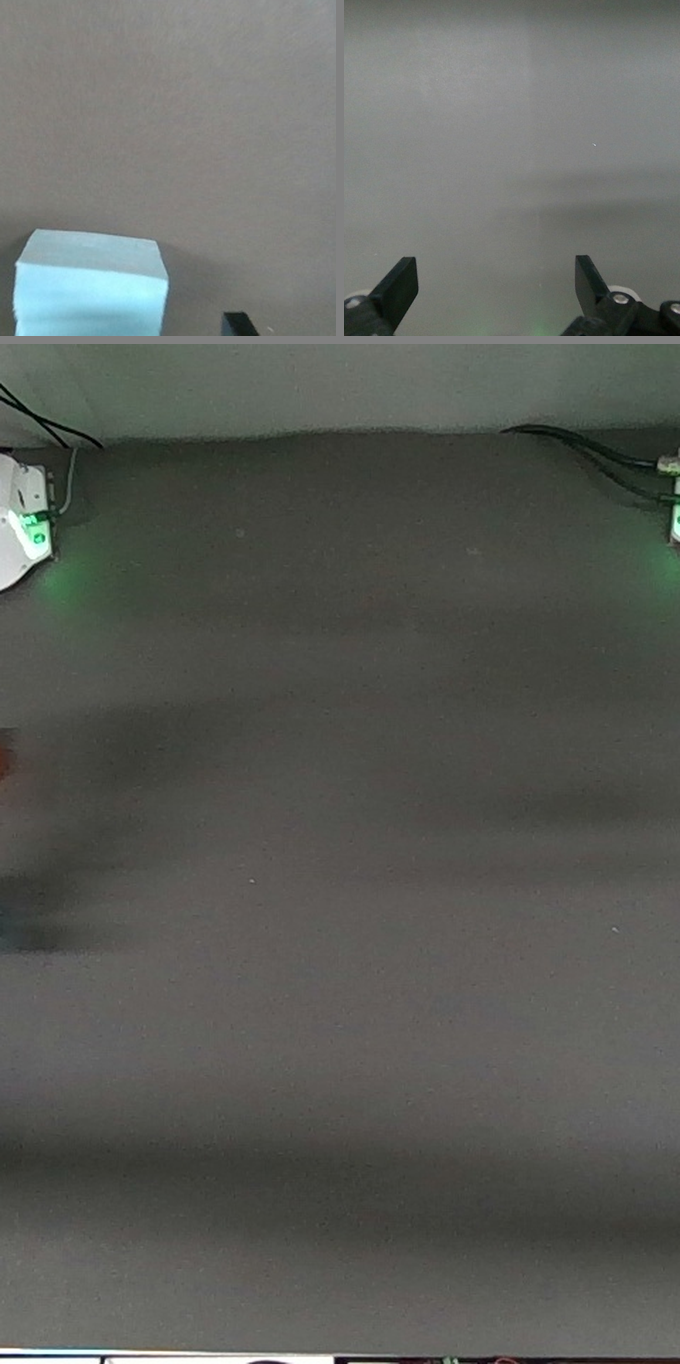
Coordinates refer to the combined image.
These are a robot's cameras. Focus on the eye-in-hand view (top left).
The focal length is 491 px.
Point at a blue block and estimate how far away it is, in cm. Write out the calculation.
Location: (86, 323)
Edge pixels: (14, 314), (161, 329)
Apparent span = sqrt((161 - 14)^2 + (329 - 314)^2) = 148 px
Real span ≈ 5.6 cm
Depth = focal length * real span / apparent span = 491 * 5.6 / 148 = 18.6 cm
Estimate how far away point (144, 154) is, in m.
0.250
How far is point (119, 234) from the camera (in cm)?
25.4
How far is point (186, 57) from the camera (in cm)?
24.7
